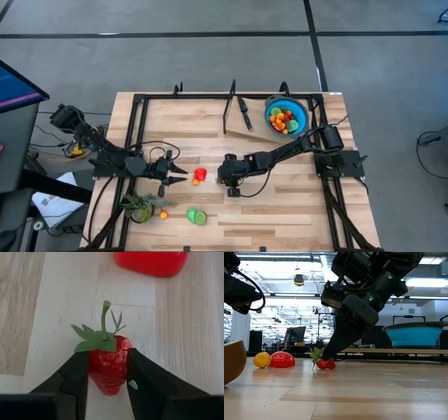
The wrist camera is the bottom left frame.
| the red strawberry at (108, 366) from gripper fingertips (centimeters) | 1.1 |
